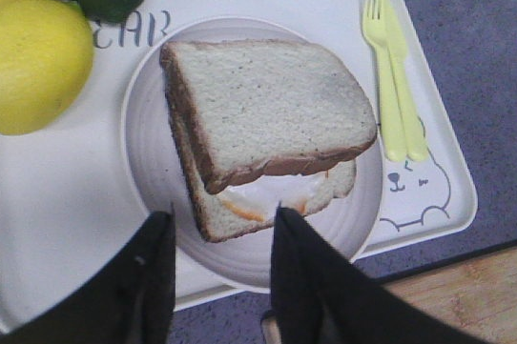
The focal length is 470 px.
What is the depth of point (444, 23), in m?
0.48
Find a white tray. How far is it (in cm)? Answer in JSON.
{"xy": [55, 207], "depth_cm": 28.1}
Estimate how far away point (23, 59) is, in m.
0.24
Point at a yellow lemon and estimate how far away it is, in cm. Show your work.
Location: (22, 67)
Opposite edges: (21, 0), (21, 133)
Size in the image = 133 - 0 = 133 px
Actual size ≈ 7.2 cm
Depth = focal length · actual size / size in the image = 470 · 7.2 / 133 = 25.4 cm
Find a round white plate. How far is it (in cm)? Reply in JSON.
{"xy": [239, 261], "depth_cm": 30.9}
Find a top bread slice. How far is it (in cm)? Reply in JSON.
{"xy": [265, 107], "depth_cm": 30.3}
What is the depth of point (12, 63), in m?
0.24
